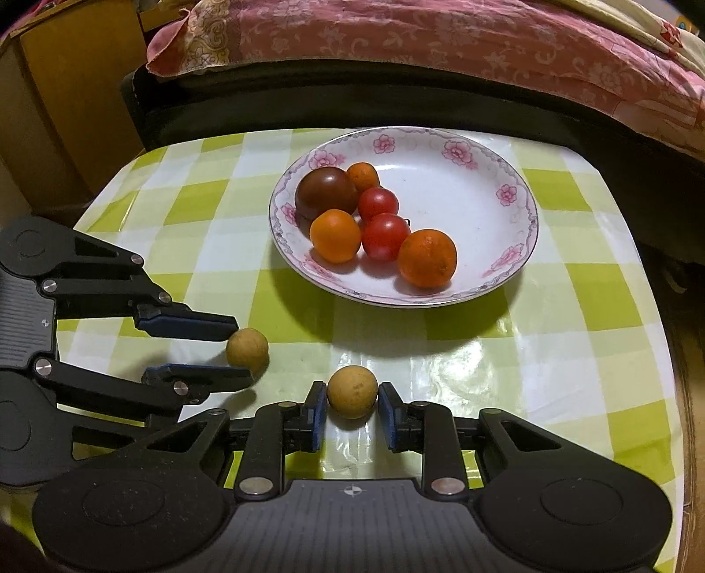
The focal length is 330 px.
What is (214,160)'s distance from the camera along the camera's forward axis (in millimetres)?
297

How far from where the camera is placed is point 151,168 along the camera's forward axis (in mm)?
306

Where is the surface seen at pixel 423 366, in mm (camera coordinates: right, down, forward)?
(38, 31, 178)

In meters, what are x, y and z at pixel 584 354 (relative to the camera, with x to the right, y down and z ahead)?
(0.143, 0.027, 0.167)

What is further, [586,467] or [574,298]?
[574,298]

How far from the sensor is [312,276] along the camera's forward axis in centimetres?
17.3

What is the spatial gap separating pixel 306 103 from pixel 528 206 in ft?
0.821

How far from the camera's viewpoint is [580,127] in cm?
24.2

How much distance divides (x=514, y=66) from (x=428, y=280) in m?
0.254

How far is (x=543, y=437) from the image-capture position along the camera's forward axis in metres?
0.070

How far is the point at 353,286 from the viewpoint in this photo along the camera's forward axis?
7.54 inches

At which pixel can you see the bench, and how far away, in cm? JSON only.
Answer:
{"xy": [573, 335], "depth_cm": 17.5}

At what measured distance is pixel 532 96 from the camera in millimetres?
242

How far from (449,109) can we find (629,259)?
222 mm

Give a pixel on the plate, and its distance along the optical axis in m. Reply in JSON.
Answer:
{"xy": [470, 191], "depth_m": 0.234}

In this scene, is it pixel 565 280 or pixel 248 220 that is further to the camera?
pixel 248 220

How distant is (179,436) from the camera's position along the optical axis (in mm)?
75

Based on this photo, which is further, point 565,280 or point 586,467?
point 565,280

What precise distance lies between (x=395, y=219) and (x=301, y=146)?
166 millimetres
